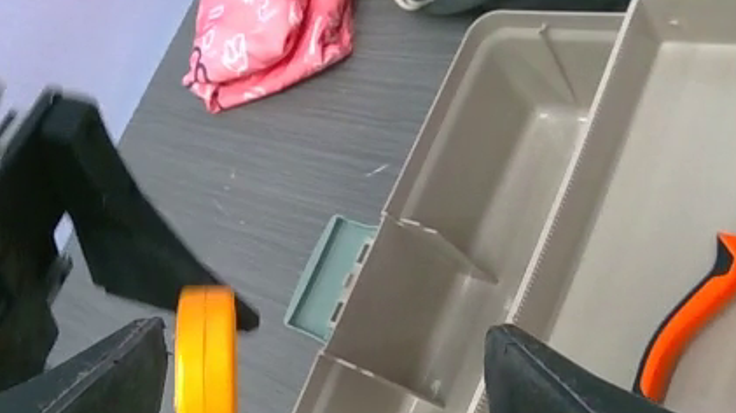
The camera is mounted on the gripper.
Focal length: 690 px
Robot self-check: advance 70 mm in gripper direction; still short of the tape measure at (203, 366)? no
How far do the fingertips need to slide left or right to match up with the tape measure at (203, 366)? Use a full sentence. The horizontal offset in the image from the tool tip to the tape measure at (203, 366) is 43 mm left.
